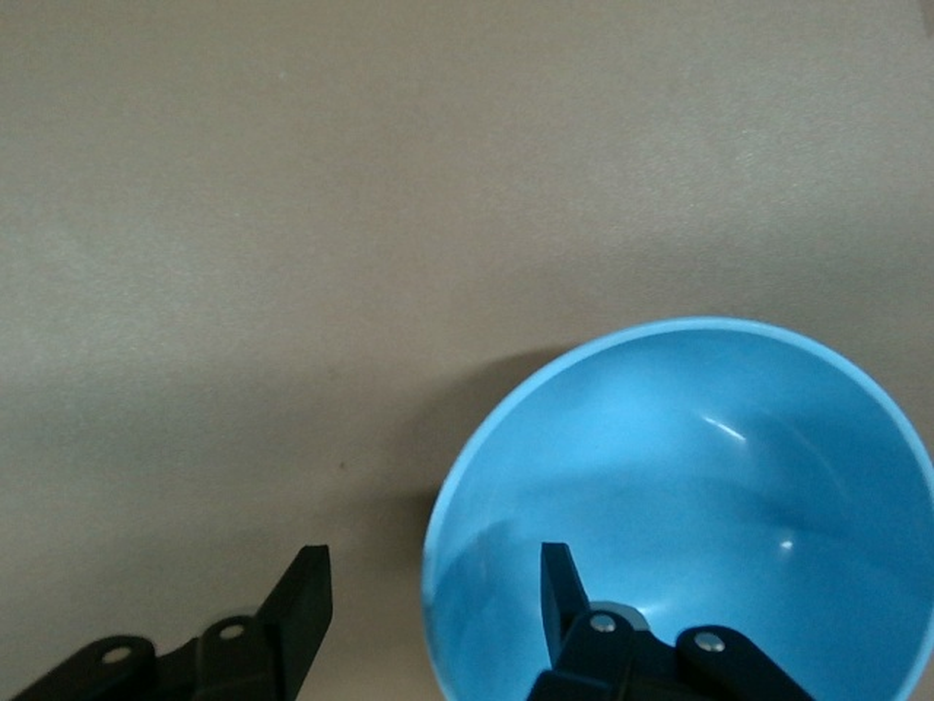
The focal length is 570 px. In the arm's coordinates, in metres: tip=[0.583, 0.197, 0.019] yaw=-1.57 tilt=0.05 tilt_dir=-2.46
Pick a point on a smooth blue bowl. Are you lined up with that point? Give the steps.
Smooth blue bowl: pixel (727, 475)
Going straight down, the gripper lands at: (436, 570)
Gap right in the picture ≈ 0.094 m
Gap up in the picture ≈ 0.020 m
Picture right, in the arm's axes = (cos(yaw), sin(yaw)) = (cos(-1.57), sin(-1.57)) = (0.001, -1.000)
Picture up, in the arm's axes = (-sin(yaw), cos(yaw)) = (1.000, 0.001)
Move = gap right × picture right + gap up × picture up = 0.094 × (0.001, -1.000) + 0.020 × (1.000, 0.001) = (0.020, -0.094) m
New position = tip + move = (0.583, 0.197) + (0.020, -0.094) = (0.603, 0.103) m
Distance to move = √(0.020² + (-0.094)²) = 0.096 m
Lined up (within 0.02 m)? 0.096 ≥ 0.02, so no
